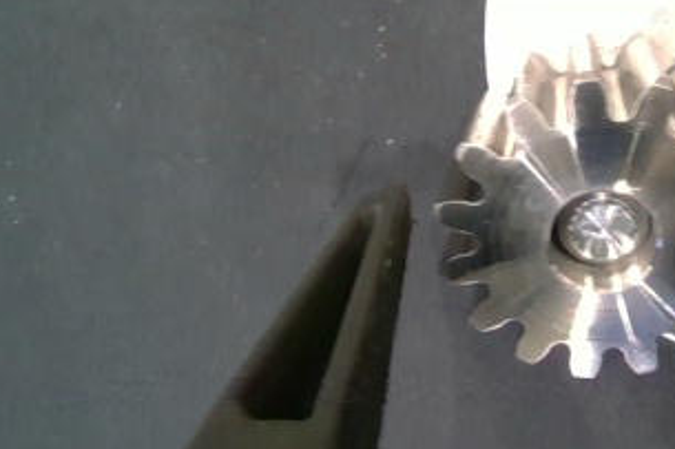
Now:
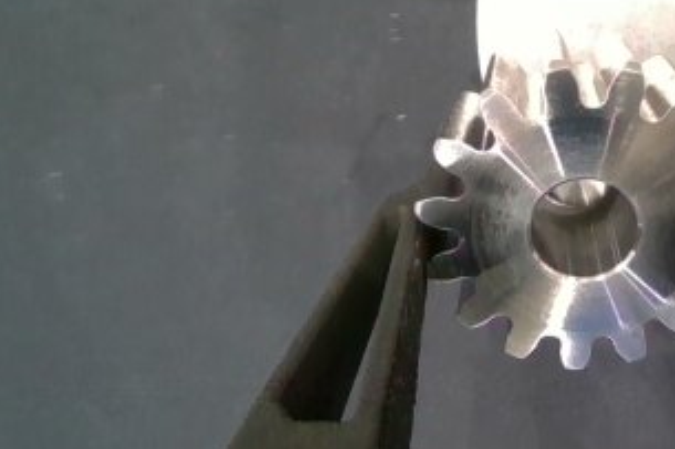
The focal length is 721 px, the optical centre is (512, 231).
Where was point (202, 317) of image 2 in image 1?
[177, 355]
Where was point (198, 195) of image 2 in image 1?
[167, 226]
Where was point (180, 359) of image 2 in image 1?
[155, 399]
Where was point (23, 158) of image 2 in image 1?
out of view
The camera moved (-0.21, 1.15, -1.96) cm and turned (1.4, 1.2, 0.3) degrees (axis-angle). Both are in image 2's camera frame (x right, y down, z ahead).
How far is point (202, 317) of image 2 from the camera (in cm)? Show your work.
Match in image 1: (177, 355)
Lens distortion: small
Without the rotation = (177, 355) rotated by (-1.4, -1.2, -0.3) degrees = (158, 376)
Shift in y = 376 - 317 = 59 px
Pixels from centre = 376 - 231 = 145 px
Depth = (focal length * move down - pixels from centre * move ahead) / shift = (721 * 1.15 - 145 * (-1.96)) / 59 = (829.15 - (-284.2)) / 59 = 1113.35 / 59 = 18.9 cm
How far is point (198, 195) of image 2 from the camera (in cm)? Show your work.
Match in image 1: (167, 226)
Lens distortion: small
Without the rotation = (167, 226) rotated by (-1.4, -1.2, -0.3) degrees = (148, 246)
Shift in y = 246 - 195 = 51 px
Pixels from centre = 246 - 231 = 15 px
Depth = (focal length * move down - pixels from centre * move ahead) / shift = (721 * 1.15 - 15 * (-1.96)) / 51 = (829.15 - (-29.4)) / 51 = 858.55 / 51 = 16.8 cm
